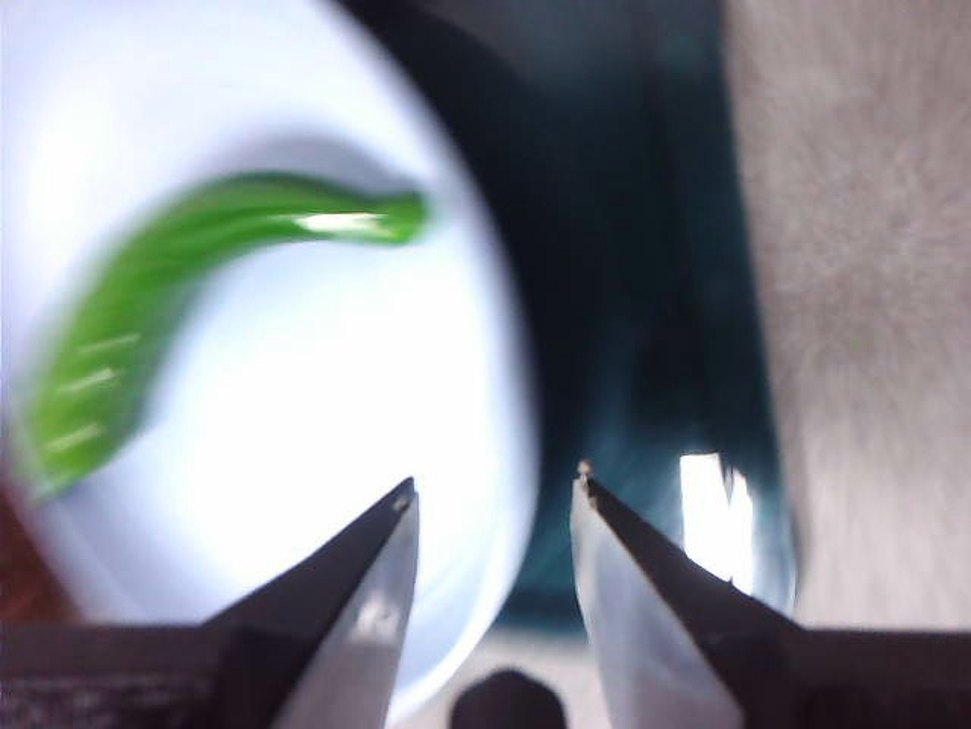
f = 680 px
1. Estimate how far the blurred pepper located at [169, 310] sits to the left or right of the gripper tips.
It comes to 8.8 cm left.
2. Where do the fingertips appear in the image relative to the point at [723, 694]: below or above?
The fingertips appear above the point at [723, 694] in the image.
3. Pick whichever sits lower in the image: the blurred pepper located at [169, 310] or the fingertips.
In the image, the fingertips appear lower than the blurred pepper located at [169, 310].
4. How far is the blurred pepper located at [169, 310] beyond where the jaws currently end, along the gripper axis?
7.1 cm from the fingertips.
